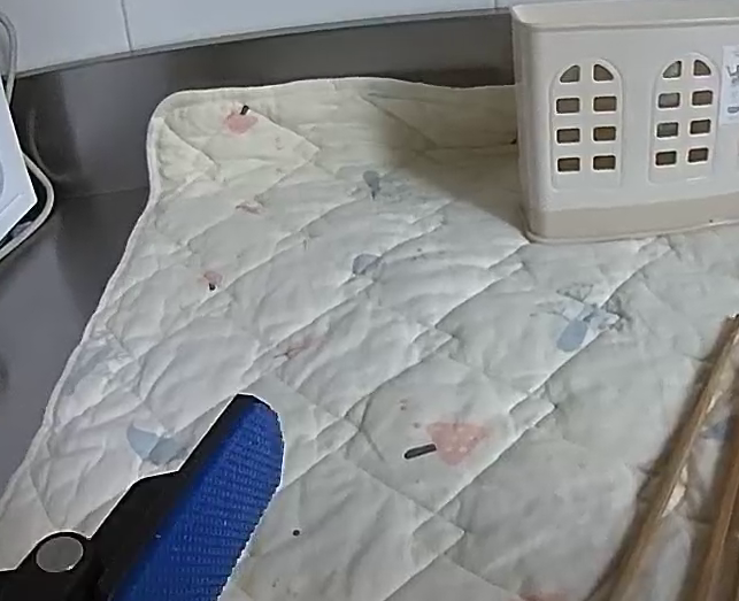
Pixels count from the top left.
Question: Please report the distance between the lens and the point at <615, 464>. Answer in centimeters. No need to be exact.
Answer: The camera is 29 cm from the point at <615, 464>.

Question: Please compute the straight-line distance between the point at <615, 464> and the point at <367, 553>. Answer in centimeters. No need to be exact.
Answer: 11 cm or so.

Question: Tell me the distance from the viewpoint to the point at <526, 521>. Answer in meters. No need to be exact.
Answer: Its depth is about 0.27 m.

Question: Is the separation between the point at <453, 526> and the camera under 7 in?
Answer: nope

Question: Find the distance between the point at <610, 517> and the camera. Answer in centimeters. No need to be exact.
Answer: It's about 27 cm away.

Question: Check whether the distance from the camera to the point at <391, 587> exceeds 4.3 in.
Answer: yep

